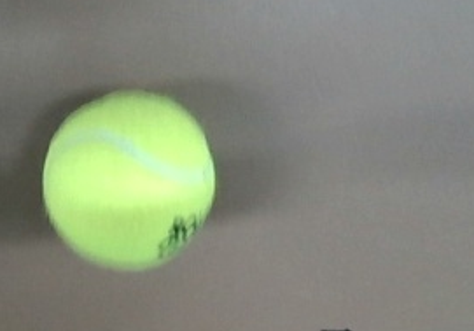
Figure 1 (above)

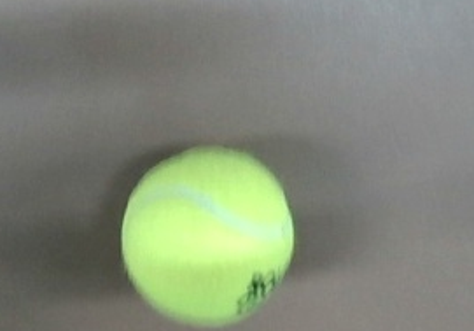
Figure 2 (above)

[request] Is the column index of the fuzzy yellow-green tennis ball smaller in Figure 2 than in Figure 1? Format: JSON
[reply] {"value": "no"}
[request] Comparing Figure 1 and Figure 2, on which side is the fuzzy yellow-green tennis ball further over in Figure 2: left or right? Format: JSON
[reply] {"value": "right"}
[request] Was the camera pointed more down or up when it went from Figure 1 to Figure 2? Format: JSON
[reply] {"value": "up"}
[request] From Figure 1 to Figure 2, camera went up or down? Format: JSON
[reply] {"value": "up"}
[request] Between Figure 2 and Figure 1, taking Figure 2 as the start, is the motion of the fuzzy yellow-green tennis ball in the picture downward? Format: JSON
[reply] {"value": "no"}
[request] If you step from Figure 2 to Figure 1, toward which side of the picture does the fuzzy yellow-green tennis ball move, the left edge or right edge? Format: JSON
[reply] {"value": "left edge"}
